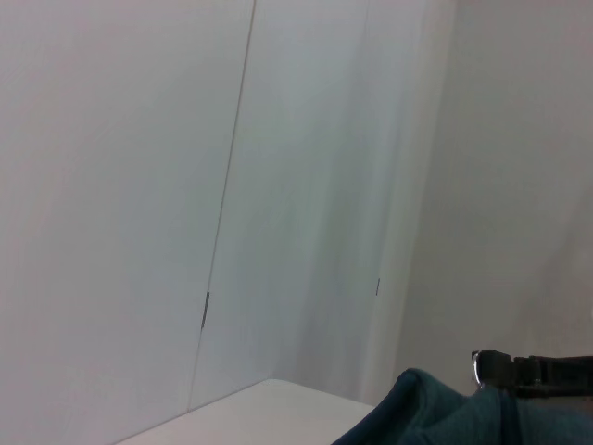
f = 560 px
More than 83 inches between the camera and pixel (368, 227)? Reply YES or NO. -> NO
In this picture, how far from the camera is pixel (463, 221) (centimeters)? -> 159.4 centimeters
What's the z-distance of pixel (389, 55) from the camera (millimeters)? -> 1098 millimeters
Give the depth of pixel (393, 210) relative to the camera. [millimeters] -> 1336 millimeters
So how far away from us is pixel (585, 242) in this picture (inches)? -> 59.4 inches
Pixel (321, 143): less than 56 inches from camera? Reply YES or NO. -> YES
